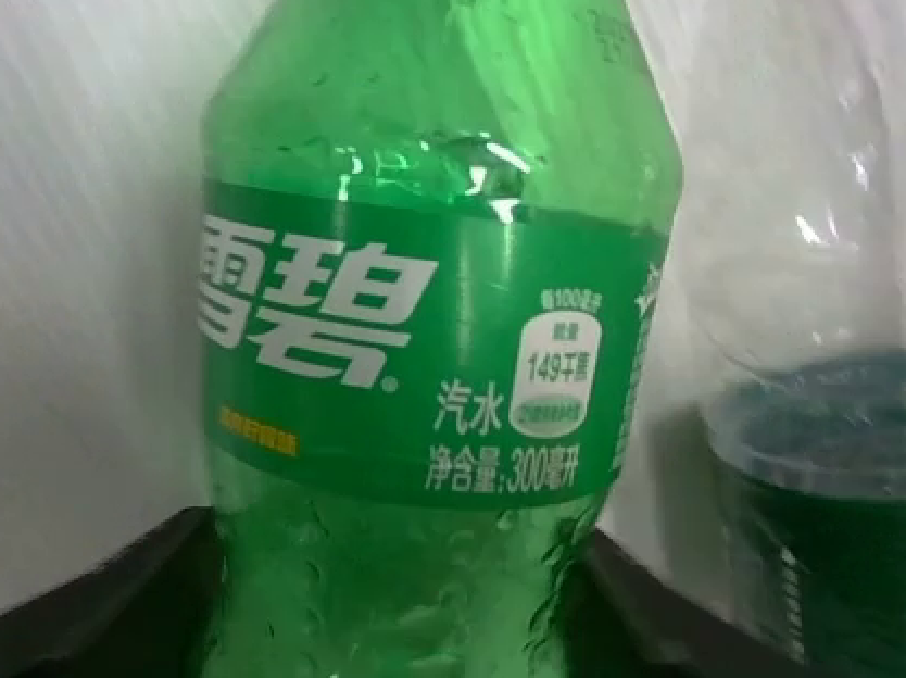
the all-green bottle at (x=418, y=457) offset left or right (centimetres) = 0.6 right
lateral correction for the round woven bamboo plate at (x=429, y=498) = not visible
